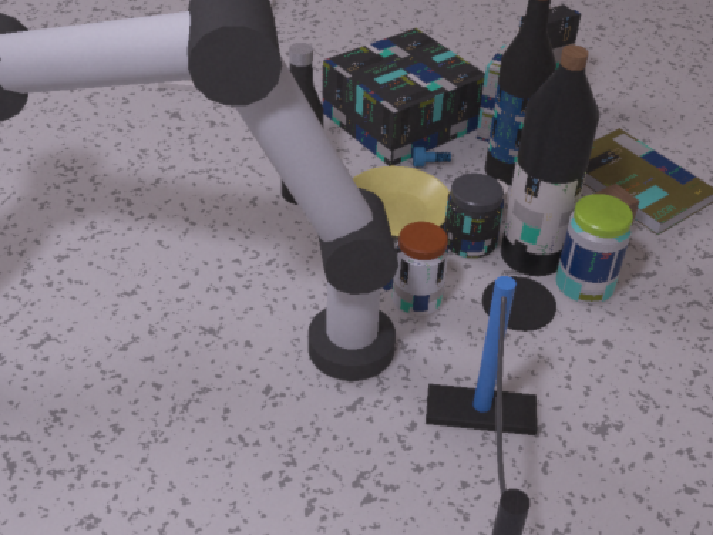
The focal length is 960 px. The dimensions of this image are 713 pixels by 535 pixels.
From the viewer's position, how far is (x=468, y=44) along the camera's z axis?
1705 millimetres

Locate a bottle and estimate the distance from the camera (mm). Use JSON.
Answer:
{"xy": [520, 81], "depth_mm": 1290}

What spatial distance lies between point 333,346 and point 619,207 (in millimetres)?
394

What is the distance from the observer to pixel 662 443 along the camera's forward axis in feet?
3.503

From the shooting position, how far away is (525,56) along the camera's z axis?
1274 millimetres

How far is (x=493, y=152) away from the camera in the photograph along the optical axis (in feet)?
4.561

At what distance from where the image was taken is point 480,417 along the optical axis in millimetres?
1069

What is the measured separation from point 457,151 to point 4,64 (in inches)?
28.03

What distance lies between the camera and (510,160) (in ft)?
4.517

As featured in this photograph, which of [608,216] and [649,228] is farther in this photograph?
[649,228]

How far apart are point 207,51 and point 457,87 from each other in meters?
0.672

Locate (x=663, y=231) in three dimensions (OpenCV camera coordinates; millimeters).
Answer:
(435, -51, 1341)

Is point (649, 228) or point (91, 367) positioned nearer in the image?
point (91, 367)

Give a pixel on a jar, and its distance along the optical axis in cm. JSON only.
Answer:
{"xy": [420, 268], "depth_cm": 114.1}

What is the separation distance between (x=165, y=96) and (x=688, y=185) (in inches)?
32.26

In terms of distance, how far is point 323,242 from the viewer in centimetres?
101.5

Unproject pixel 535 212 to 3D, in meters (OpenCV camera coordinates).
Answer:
(0.225, -0.069, 1.196)

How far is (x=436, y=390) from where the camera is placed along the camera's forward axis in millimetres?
1096

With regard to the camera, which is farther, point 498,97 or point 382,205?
point 498,97
